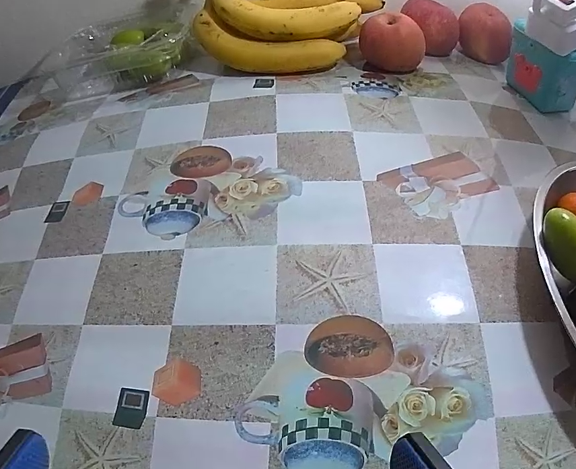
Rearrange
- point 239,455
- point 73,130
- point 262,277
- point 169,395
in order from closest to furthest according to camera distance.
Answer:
point 239,455 → point 169,395 → point 262,277 → point 73,130

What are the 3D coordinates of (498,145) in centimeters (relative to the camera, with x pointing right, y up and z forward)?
(20.0, 9.0, 34.9)

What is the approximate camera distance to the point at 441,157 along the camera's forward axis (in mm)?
339

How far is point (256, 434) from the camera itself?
8.07 inches

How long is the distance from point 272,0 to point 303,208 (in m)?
0.286

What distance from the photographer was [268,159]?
0.345 m

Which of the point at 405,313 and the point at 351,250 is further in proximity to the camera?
the point at 351,250

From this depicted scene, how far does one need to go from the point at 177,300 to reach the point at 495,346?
0.691 feet

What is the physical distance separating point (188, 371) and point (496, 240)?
0.781 ft

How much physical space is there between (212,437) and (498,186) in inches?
11.52

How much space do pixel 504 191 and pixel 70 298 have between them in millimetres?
354

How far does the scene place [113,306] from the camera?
263 millimetres

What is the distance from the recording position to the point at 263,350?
23.9 centimetres

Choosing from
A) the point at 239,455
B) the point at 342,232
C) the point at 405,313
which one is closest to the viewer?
the point at 239,455

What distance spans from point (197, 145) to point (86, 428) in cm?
25.4

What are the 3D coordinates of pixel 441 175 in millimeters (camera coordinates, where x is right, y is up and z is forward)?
(128, 52, 326)

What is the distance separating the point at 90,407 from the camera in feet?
0.706

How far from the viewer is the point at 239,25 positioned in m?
0.413

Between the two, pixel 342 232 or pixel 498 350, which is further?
pixel 342 232

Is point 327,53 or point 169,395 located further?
point 327,53

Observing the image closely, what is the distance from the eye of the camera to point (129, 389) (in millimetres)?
223

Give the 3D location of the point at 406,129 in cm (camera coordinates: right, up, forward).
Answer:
(11.0, 9.8, 36.3)

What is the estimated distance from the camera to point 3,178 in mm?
367
